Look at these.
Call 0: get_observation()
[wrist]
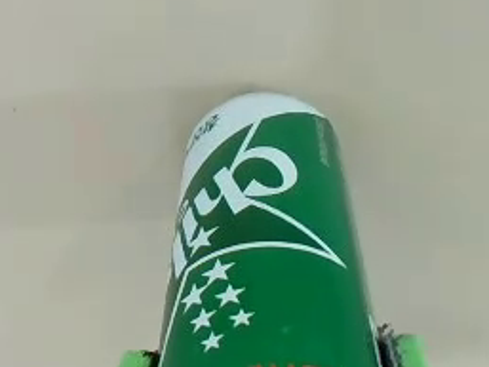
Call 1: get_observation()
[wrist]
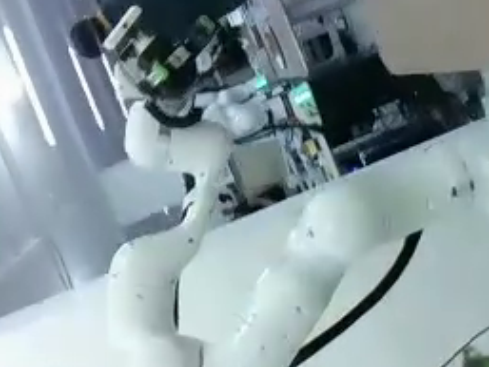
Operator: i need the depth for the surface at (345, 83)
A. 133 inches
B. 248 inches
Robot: A
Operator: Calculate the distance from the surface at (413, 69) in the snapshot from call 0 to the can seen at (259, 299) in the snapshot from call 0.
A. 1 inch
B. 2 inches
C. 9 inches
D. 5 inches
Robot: D
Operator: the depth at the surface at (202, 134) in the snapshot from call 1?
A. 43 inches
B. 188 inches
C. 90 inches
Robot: A
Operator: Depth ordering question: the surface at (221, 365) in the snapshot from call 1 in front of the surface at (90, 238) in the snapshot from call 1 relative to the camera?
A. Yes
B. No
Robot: A
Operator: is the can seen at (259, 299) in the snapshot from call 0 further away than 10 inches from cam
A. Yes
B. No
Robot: B
